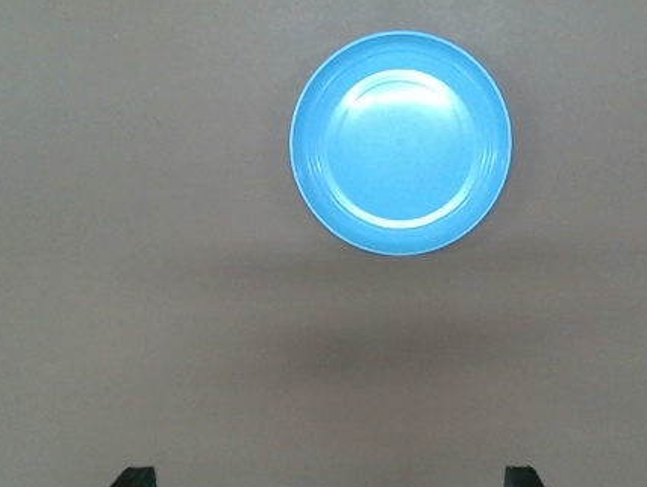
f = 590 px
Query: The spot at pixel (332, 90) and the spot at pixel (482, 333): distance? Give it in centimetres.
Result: My estimate is 27.3 centimetres.
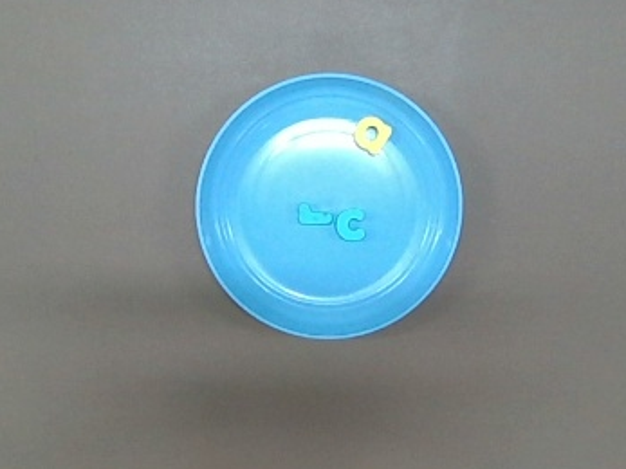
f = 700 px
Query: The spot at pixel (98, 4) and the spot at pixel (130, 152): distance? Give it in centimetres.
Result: My estimate is 11.1 centimetres.
